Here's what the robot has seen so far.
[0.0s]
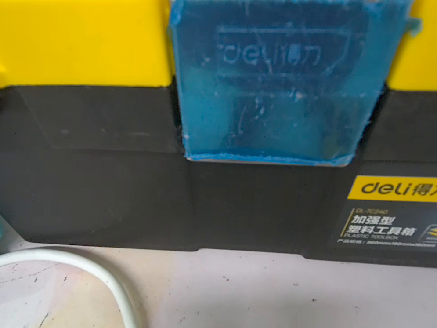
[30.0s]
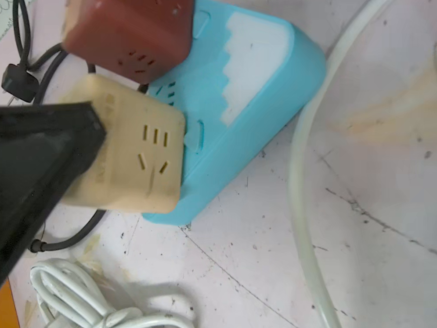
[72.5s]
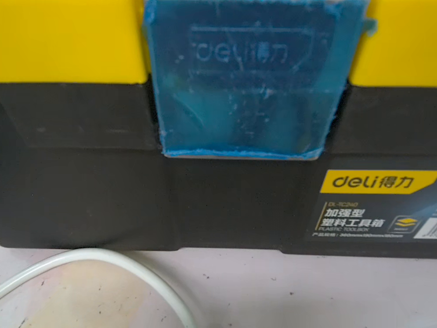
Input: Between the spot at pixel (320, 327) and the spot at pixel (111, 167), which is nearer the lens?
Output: The spot at pixel (111, 167)
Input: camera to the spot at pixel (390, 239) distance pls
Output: 18.3 cm
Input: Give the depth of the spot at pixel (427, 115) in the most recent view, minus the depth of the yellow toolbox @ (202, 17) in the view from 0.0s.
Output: 2.5 cm
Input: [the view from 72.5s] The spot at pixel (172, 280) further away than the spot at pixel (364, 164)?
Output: Yes
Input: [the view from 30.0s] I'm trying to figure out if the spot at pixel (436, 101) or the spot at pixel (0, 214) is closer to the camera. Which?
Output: The spot at pixel (0, 214)
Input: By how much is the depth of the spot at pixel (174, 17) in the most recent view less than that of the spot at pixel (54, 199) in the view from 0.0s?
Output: 7.6 cm
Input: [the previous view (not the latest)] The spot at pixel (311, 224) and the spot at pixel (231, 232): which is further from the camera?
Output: The spot at pixel (231, 232)
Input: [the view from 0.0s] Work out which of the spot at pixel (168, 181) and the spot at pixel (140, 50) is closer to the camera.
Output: The spot at pixel (140, 50)
